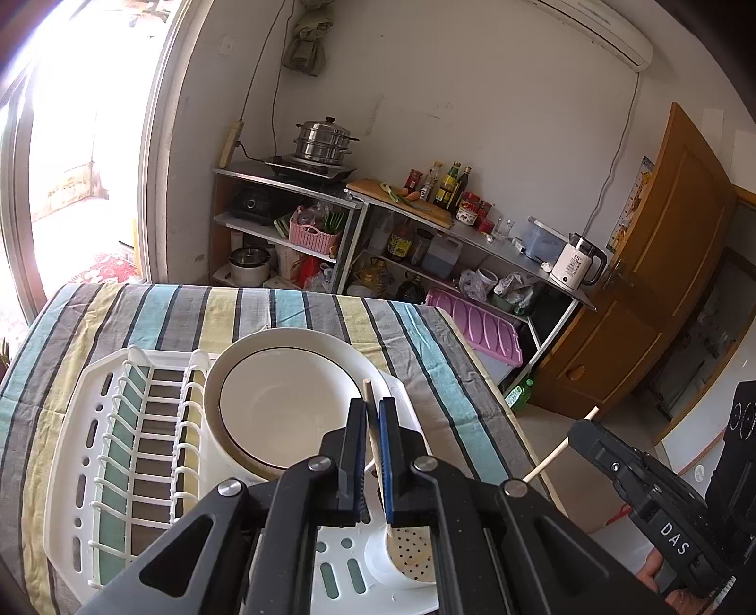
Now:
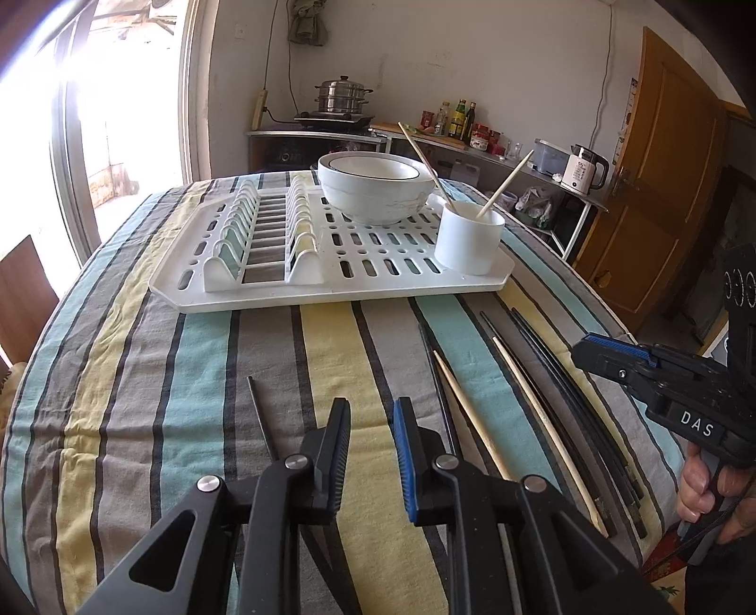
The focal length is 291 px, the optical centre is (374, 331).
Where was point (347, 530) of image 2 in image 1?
out of view
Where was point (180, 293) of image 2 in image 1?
[77, 575]
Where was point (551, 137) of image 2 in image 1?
[547, 217]
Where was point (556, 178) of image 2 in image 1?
[546, 267]
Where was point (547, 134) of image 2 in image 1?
[544, 212]
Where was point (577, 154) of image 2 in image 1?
[574, 245]
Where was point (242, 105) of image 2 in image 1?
[212, 136]
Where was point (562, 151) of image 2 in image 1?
[557, 236]
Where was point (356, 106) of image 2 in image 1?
[337, 155]
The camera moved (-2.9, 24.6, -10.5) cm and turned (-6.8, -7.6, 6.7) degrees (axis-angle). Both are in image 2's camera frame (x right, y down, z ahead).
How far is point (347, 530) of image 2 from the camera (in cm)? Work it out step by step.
In image 1: out of view, so can't triangulate
Depth by eye: about 12.7 cm
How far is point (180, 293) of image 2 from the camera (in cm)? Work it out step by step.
In image 1: (77, 575)
Lens distortion: too large to triangulate
Depth by eye: about 21.6 cm
